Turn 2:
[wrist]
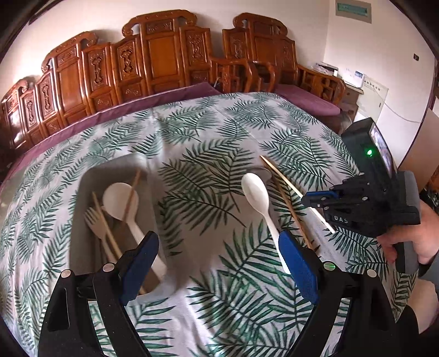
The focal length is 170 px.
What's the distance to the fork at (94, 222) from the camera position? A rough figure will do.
7 inches.
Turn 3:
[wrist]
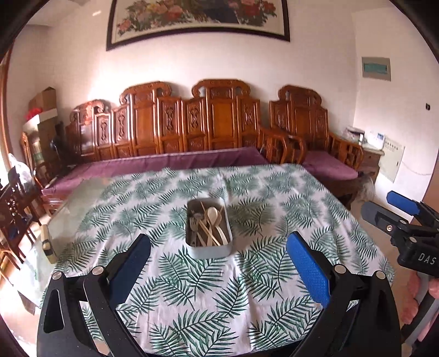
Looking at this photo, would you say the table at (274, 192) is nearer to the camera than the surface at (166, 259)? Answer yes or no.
No.
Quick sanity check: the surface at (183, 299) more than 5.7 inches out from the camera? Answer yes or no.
Yes.
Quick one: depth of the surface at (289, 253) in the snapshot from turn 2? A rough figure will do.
4 inches.
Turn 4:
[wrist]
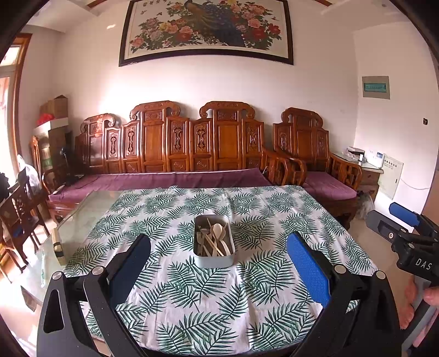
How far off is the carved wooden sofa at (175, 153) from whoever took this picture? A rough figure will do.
60 inches.
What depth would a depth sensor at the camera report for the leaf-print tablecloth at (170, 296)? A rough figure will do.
14 inches.
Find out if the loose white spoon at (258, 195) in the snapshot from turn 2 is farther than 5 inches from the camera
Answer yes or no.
Yes.
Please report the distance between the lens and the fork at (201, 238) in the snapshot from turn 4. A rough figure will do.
22 inches.
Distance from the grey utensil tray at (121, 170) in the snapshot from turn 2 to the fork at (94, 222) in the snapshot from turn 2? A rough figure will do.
4 inches.
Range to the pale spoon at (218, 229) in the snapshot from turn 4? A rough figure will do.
23 inches.
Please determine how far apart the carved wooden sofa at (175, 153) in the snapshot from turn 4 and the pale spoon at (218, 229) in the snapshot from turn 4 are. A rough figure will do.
44 inches.
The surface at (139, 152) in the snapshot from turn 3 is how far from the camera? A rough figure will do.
57 inches.
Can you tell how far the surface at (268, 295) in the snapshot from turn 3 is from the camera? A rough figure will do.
12 inches.
